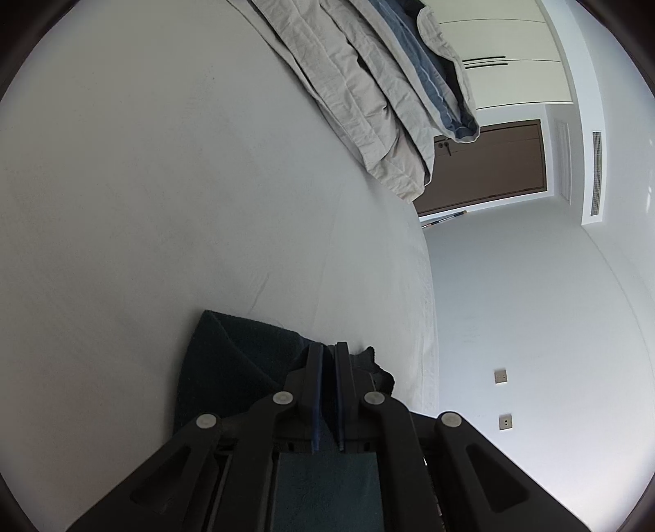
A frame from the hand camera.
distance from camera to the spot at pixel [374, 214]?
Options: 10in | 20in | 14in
20in

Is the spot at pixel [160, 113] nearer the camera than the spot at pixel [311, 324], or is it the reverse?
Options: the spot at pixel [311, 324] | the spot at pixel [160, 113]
the spot at pixel [160, 113]

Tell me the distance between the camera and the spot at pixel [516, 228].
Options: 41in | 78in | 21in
78in

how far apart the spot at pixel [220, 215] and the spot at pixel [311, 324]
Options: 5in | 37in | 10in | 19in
5in

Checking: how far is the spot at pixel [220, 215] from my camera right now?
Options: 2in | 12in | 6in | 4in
6in

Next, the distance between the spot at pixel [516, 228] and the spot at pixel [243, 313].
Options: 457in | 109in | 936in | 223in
109in

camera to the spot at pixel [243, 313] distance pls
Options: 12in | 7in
7in

